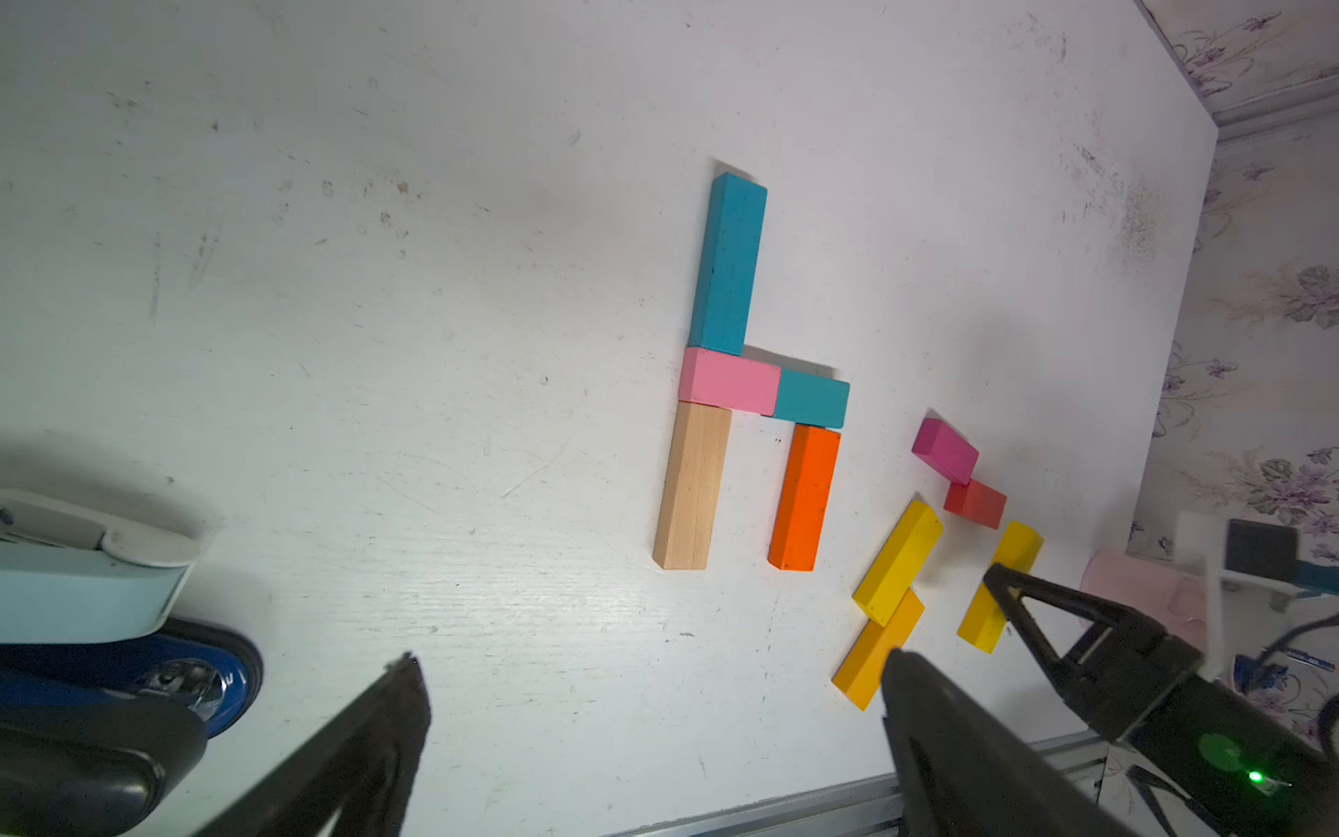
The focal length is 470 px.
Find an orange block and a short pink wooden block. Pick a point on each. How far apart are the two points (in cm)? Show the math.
Orange block: at (811, 466), depth: about 30.5 cm
Short pink wooden block: at (727, 381), depth: about 26.8 cm
Offset across the image: about 7.7 cm
Depth offset = 30.5 - 26.8 = 3.7 cm
Straight-line distance = sqrt(offset across the image^2 + depth offset^2) = sqrt(7.7^2 + 3.7^2) = 8.5 cm
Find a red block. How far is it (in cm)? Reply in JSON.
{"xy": [973, 501], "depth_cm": 38.8}
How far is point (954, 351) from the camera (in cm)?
37.9
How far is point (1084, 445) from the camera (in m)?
0.493
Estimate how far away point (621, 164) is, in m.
0.242
